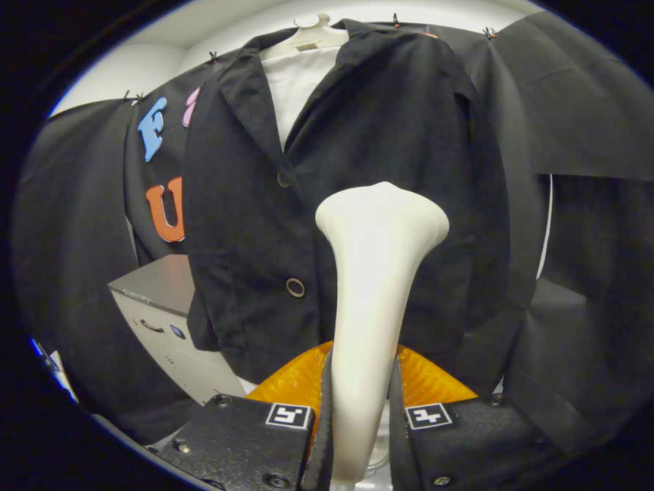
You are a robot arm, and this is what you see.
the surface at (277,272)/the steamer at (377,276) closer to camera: The steamer at (377,276)
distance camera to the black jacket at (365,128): 0.204 meters
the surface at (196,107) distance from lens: 0.272 meters
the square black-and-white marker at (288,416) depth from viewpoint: 0.058 meters
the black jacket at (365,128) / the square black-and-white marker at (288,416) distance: 0.250 meters
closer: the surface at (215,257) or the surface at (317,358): The surface at (317,358)
